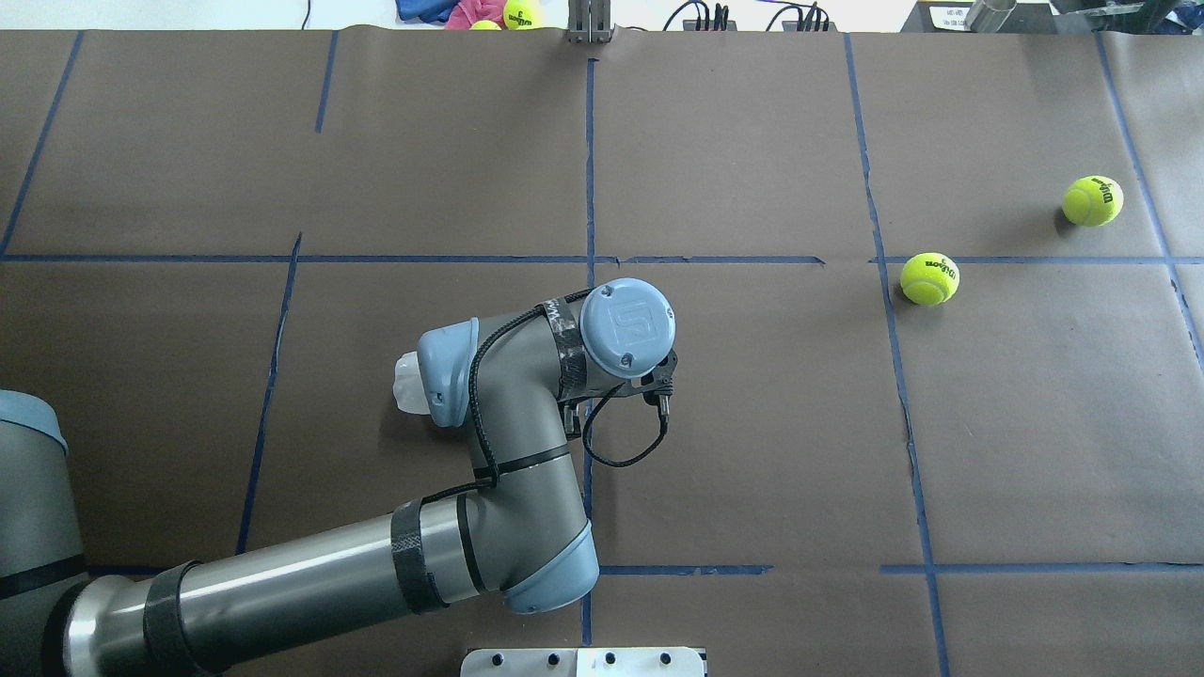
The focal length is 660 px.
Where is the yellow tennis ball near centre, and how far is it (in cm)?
(930, 279), 82.5 cm
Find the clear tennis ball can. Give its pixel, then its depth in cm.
(407, 387), 76.6 cm
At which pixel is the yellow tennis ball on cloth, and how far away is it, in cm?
(517, 14), 111.9 cm
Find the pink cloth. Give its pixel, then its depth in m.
(465, 13), 1.159 m
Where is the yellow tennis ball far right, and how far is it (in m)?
(1089, 199), 0.876 m
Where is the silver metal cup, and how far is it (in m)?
(985, 16), 1.079 m
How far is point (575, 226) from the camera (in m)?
0.919
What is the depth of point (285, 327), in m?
0.856
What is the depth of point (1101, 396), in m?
0.832
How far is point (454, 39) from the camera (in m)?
1.031
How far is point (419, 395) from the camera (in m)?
0.768
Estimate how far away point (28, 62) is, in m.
1.004
